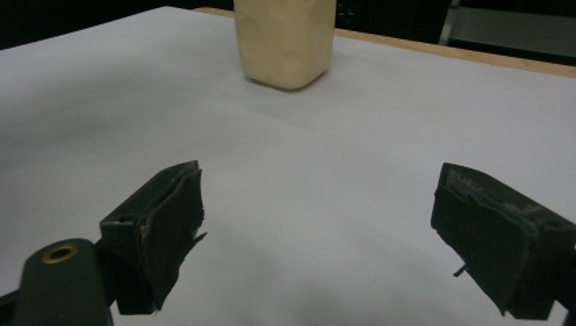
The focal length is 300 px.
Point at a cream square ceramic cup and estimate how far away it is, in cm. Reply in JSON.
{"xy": [284, 27], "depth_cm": 25.9}
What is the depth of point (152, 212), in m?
0.07
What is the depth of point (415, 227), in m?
0.17
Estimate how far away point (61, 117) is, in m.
0.28
